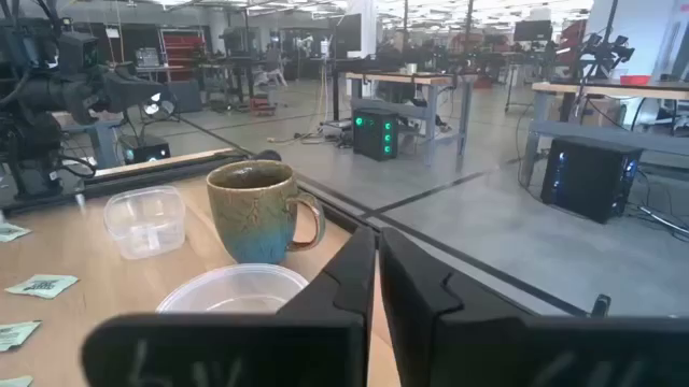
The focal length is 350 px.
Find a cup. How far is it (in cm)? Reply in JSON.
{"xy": [254, 195], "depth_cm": 36.1}
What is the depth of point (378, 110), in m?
3.938
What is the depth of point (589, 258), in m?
2.027
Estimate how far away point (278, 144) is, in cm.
443.0
